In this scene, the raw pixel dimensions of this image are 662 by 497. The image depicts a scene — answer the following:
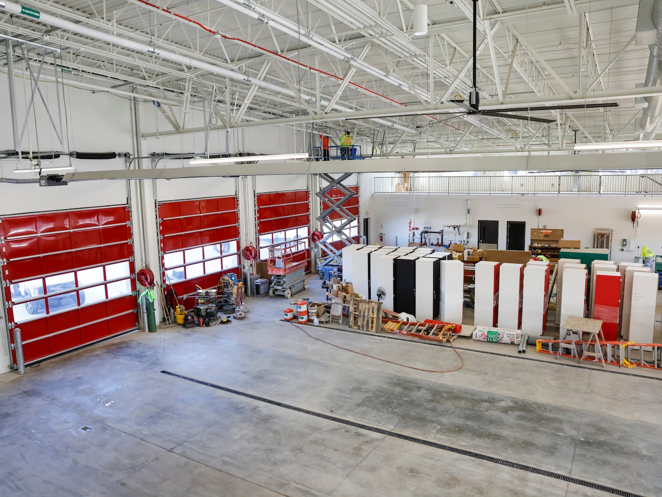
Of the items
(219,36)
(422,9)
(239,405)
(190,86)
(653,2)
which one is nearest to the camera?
(653,2)

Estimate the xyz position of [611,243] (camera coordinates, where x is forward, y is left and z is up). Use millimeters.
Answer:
(21812, -12836, 215)

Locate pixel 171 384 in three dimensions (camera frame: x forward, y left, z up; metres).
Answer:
(10.43, 3.56, -3.03)

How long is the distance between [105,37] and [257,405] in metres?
7.03

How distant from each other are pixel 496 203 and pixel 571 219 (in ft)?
11.6

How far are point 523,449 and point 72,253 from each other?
11.7 meters

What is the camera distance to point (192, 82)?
13.5 metres

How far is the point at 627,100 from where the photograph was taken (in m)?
15.2

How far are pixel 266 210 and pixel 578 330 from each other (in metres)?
12.7

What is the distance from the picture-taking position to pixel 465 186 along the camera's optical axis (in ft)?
93.7

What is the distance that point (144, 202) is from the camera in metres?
14.4

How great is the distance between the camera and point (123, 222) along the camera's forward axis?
13.9 meters

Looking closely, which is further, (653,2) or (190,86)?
(190,86)

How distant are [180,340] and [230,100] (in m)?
6.98

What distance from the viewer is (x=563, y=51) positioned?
11711 millimetres

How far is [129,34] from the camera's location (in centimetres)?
773

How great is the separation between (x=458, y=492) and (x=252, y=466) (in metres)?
3.12

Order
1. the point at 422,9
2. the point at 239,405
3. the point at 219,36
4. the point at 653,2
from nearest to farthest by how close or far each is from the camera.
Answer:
the point at 653,2 → the point at 422,9 → the point at 219,36 → the point at 239,405

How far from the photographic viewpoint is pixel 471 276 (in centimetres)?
1741

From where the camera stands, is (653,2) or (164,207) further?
(164,207)

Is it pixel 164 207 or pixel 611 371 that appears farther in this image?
pixel 164 207

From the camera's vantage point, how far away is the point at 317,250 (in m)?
23.2

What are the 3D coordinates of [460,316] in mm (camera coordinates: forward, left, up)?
(13835, -3778, -1998)
